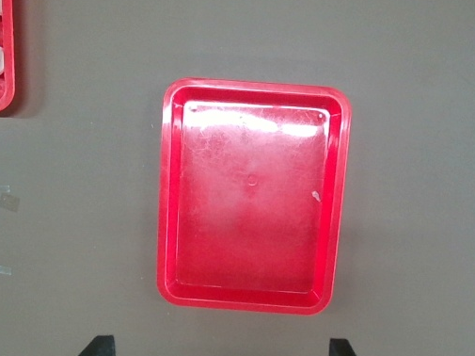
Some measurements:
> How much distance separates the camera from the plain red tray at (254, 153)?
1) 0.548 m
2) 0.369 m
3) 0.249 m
1
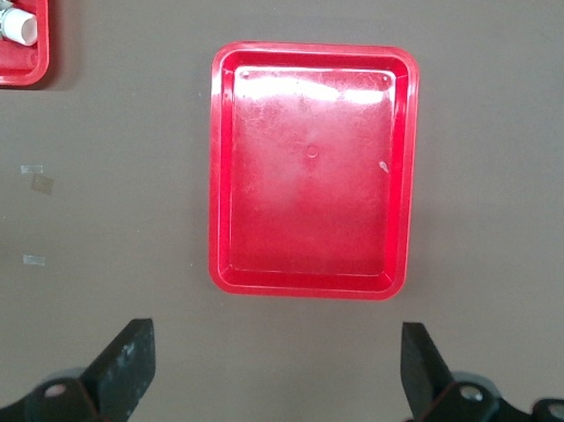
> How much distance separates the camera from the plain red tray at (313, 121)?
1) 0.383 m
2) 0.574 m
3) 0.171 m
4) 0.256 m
2
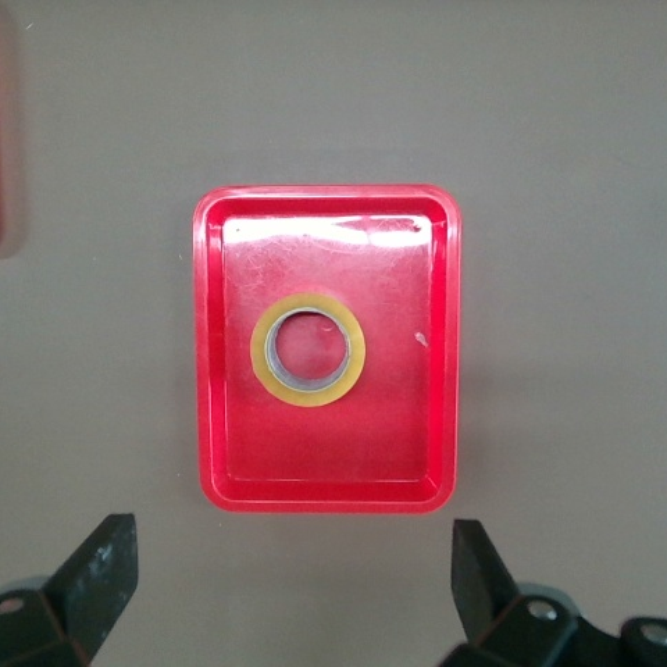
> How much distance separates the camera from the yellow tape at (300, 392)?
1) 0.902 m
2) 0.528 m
2
